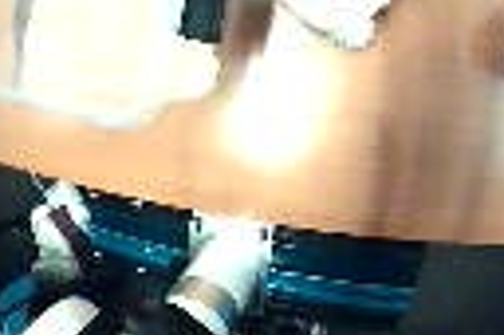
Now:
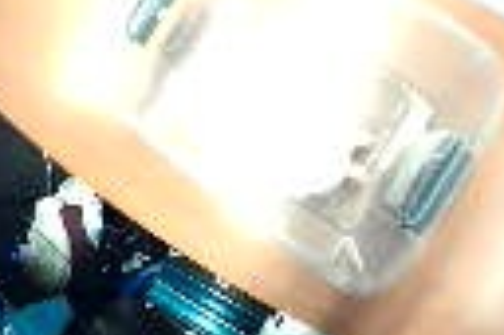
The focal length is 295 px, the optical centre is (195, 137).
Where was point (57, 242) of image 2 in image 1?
[58, 246]
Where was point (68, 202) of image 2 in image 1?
[55, 205]
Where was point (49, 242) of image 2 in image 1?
[52, 249]
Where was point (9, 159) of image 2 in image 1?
[6, 190]
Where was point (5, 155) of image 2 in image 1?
[3, 189]
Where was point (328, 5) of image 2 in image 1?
out of view
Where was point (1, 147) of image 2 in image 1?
[0, 189]
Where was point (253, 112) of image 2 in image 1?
[86, 28]
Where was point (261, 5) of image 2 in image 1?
out of view
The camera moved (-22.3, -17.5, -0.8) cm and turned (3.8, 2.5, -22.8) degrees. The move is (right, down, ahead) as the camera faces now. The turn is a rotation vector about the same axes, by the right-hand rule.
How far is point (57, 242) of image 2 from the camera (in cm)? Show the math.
In image 1: (58, 246)
Lens distortion: too large to triangulate
Estimated depth ≈ 114.1 cm
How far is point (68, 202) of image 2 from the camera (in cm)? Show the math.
In image 1: (55, 205)
Lens distortion: too large to triangulate
Estimated depth ≈ 121.4 cm
